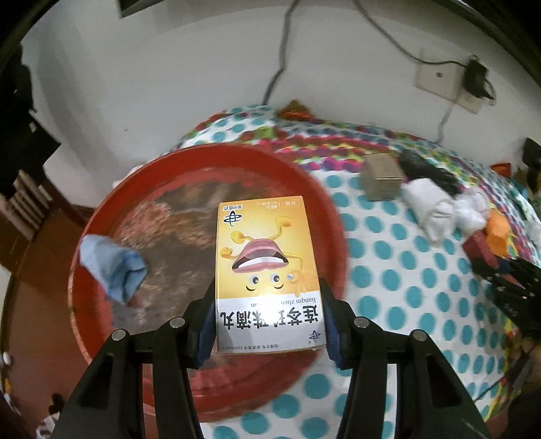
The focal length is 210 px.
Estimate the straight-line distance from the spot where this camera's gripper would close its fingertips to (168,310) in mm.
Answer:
127

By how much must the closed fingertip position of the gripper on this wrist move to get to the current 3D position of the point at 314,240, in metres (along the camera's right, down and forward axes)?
(0.048, -0.023, 0.088)

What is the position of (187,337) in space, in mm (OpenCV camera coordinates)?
(-33, 44, 72)

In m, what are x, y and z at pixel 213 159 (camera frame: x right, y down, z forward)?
(-0.083, -0.104, 0.289)

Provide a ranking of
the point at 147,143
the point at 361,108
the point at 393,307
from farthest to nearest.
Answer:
the point at 147,143 → the point at 361,108 → the point at 393,307

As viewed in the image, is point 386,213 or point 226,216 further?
point 386,213

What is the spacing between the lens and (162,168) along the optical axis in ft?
0.917

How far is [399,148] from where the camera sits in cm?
31.0

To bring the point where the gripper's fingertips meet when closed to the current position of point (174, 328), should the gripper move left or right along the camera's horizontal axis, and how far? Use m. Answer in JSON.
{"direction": "left", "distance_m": 0.039}

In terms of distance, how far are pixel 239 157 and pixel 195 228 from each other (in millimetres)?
117

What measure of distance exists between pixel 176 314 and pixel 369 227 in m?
0.230

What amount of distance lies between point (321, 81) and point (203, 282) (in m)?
0.385

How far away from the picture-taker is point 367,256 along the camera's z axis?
0.672 ft

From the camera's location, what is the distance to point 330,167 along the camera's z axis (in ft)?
0.927

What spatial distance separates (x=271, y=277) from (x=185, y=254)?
6.09 inches

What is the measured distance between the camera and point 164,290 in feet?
0.647

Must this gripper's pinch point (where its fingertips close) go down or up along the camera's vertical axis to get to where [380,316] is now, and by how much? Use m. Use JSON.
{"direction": "down", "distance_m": 0.049}

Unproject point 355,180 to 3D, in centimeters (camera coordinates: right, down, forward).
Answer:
(12.0, -6.8, 26.8)

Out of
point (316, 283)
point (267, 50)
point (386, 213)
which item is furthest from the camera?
point (267, 50)

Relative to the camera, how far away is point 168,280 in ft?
0.669

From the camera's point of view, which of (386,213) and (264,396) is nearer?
(264,396)

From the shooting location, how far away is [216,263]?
0.347 feet

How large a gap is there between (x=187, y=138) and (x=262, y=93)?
17.4 cm

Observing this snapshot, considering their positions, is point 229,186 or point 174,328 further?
point 229,186

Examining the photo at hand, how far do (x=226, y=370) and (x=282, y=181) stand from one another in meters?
0.222

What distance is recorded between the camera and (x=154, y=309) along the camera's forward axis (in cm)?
18.5

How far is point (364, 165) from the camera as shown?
23.6 cm
